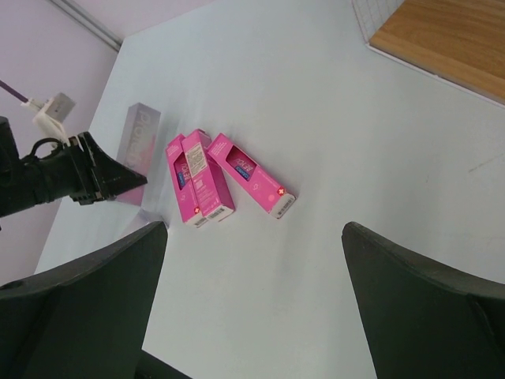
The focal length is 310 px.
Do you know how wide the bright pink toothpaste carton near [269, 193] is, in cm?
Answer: 3.6 centimetres.
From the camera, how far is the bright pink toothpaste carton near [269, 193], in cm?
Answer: 39.0 centimetres.
